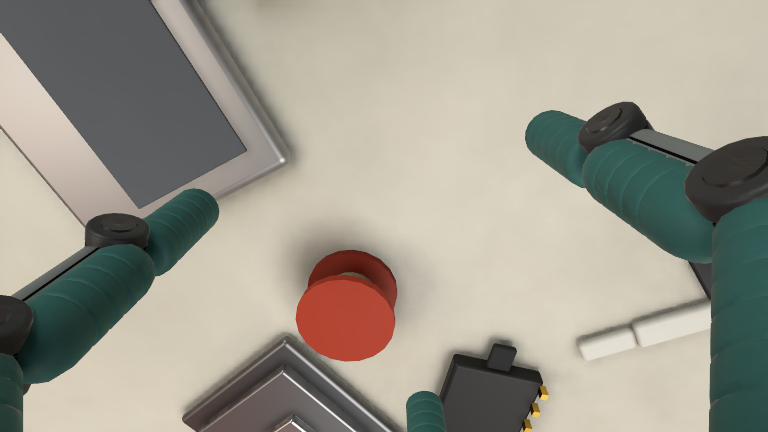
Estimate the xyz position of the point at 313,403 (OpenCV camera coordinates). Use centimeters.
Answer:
(-5.6, 14.9, 34.8)

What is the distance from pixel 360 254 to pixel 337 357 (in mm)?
72

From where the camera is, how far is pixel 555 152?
120 millimetres

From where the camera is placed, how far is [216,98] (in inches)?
10.33

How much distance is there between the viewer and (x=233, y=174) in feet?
0.923

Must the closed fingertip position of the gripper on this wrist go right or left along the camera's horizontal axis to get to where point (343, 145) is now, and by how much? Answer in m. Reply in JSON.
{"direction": "left", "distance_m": 0.028}

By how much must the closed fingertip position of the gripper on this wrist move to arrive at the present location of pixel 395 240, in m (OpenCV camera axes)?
(0.006, 0.000, 0.141)

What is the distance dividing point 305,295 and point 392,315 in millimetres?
58

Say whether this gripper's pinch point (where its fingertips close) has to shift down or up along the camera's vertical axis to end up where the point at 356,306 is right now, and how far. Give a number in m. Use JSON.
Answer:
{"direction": "down", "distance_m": 0.041}

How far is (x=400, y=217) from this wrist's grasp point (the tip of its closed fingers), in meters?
0.135

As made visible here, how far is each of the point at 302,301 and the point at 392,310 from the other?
0.192 feet

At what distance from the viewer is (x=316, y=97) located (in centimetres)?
27.1

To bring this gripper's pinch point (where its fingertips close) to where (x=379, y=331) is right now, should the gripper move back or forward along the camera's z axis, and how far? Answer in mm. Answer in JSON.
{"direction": "forward", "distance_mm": 124}

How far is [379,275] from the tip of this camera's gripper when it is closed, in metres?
0.149

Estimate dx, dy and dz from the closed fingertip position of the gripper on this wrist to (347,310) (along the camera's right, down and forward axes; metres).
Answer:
(-0.025, 0.044, 0.119)

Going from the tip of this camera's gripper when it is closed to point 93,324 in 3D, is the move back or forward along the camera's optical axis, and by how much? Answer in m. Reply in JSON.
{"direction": "back", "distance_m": 0.073}

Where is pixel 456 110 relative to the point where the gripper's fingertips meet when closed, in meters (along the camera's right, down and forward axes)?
(0.043, -0.081, 0.102)

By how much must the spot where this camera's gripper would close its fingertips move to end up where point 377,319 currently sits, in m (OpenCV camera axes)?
(-0.006, 0.051, 0.121)

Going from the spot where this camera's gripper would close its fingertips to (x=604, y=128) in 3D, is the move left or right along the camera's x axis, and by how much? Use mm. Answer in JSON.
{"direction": "right", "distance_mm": 50}

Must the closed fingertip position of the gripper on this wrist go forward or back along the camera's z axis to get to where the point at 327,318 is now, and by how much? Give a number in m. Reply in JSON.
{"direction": "forward", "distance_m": 0.123}
